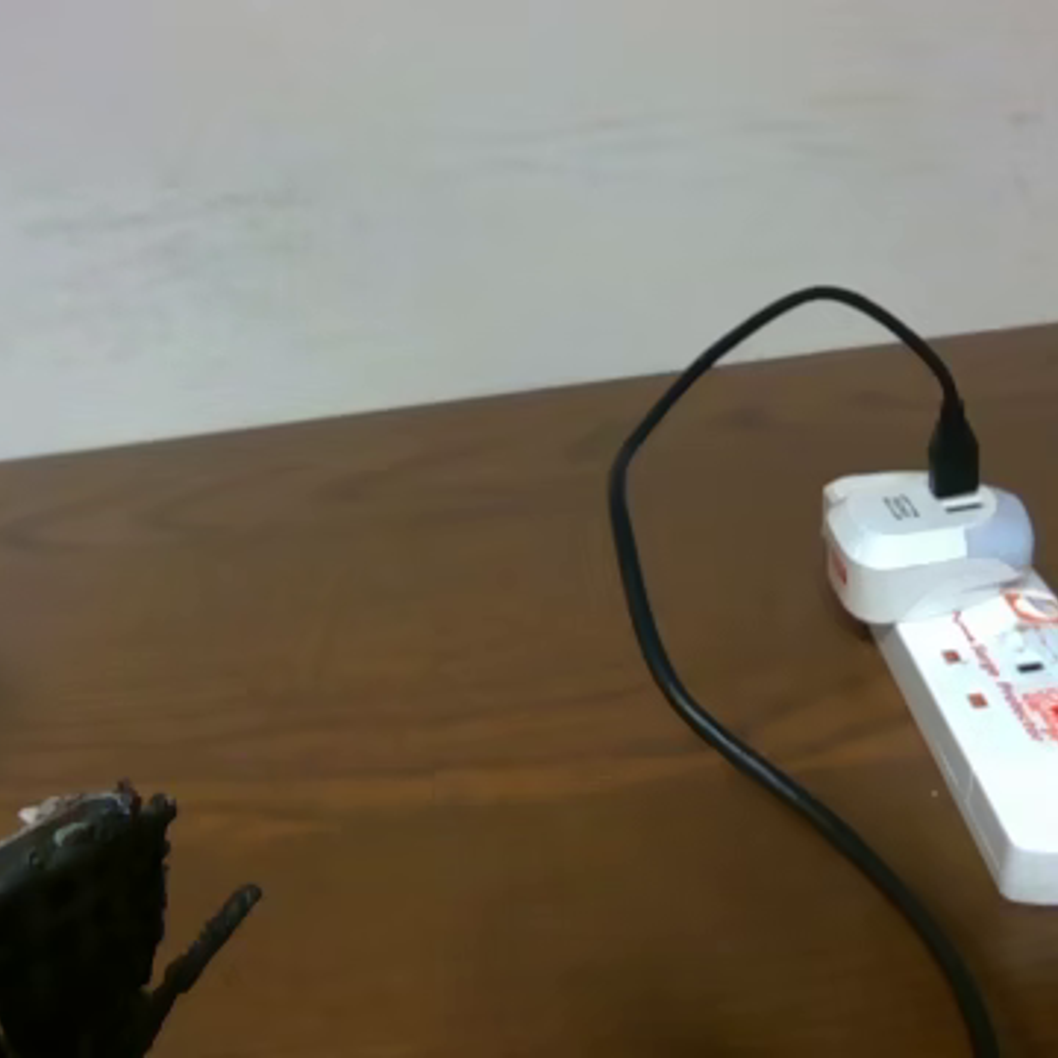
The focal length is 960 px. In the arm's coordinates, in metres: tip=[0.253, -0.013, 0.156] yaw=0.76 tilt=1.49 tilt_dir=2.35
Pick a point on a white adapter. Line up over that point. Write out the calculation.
White adapter: pixel (1044, 736)
Going straight down, the gripper lands: below the image
Offset right in the image ≈ 0.113 m
Offset up in the image ≈ 0.157 m
Image right, in the arm's axes = (cos(yaw), sin(yaw)) = (cos(0.76), sin(0.76)) = (0.725, 0.689)
Image up, in the arm's axes = (-sin(yaw), cos(yaw)) = (-0.689, 0.725)
Move = offset right × image right + offset up × image up = 0.113 × (0.725, 0.689) + 0.157 × (-0.689, 0.725) = (-0.026, 0.192) m
Goal = tip + move = (0.253, -0.013) + (-0.026, 0.192) = (0.227, 0.179) m
Distance to move = √((-0.026)² + 0.192²) = 0.194 m
Lined up before moving (within 0.02 m)? 0.194 ≥ 0.02, so no
